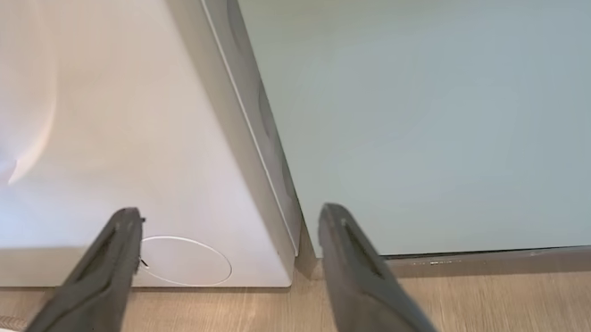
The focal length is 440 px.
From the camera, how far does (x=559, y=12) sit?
0.239 metres

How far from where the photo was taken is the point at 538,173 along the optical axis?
1.101ft

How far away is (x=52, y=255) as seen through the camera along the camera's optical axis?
18.96 inches

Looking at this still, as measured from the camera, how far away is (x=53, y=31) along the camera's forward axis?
24.6 cm

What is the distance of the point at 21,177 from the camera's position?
360mm

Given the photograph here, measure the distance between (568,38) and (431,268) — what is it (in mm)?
324

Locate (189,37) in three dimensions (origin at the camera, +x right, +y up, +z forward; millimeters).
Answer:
(-62, 76, 250)

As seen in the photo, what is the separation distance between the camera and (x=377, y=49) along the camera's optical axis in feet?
0.837

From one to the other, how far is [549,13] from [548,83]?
0.049m

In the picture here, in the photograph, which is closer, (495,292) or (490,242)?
(490,242)

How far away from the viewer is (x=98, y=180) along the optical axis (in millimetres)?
358

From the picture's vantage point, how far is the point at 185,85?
0.899 feet

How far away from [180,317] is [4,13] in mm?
397

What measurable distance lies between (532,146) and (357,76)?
134 mm

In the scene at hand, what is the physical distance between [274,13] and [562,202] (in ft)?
0.885

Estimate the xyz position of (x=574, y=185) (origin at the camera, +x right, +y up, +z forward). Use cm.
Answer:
(20.0, -1.4, 34.4)

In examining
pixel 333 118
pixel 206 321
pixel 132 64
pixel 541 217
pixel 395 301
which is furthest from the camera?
pixel 206 321

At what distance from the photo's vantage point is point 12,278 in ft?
1.765

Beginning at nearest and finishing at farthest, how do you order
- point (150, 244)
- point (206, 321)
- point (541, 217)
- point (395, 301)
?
point (395, 301)
point (541, 217)
point (150, 244)
point (206, 321)

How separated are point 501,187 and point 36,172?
1.243 feet

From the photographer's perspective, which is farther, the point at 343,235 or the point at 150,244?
the point at 150,244

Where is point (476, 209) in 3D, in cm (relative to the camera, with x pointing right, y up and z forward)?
(14.2, -3.4, 37.0)

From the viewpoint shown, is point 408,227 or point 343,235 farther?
point 408,227
